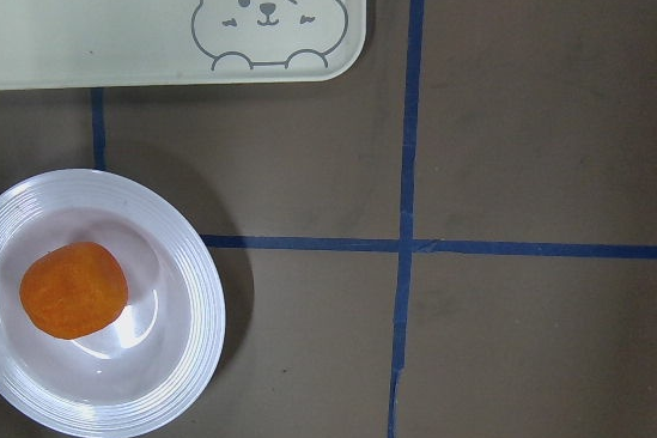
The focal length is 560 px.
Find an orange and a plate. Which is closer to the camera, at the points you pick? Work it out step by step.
Orange: at (73, 291), depth ~ 40.1 cm
Plate: at (121, 381), depth ~ 47.2 cm
Compare the depths: 40.1 < 47.2
Closer: orange
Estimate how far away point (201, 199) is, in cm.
44.6
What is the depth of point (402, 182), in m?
0.42
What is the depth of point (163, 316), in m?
0.46
